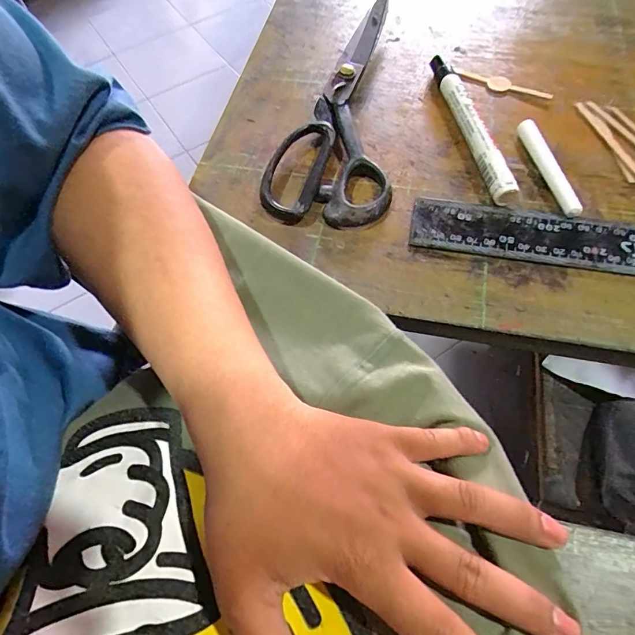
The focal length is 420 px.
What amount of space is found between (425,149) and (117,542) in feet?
0.977

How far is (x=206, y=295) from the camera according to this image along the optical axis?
0.195 meters

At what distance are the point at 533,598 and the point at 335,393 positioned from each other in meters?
0.114

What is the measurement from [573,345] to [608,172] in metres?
0.139

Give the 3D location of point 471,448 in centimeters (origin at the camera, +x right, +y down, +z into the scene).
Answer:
(7.2, 6.1, 19.7)

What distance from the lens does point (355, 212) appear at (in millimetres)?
266

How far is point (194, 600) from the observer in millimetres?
176

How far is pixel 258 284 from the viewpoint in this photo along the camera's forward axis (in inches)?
9.96

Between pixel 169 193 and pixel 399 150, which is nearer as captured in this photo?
pixel 169 193

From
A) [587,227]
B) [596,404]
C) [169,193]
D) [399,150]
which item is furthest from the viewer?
[596,404]

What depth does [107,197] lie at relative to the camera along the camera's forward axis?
20.9cm

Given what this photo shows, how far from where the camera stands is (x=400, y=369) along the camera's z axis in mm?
221

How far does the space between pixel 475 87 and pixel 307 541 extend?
341 mm

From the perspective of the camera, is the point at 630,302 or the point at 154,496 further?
the point at 630,302

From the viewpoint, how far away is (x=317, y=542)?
0.153m

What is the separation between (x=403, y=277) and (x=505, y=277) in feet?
0.197

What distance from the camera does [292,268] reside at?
25.0cm

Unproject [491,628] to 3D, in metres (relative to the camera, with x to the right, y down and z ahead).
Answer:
(0.067, 0.120, 0.162)

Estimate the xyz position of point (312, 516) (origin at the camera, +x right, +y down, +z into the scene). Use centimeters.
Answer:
(-0.2, 7.3, 15.6)

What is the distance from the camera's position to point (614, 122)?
0.997 feet

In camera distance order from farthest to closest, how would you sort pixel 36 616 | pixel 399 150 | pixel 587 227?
pixel 399 150, pixel 587 227, pixel 36 616

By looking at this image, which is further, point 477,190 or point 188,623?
point 477,190

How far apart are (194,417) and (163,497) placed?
53 millimetres
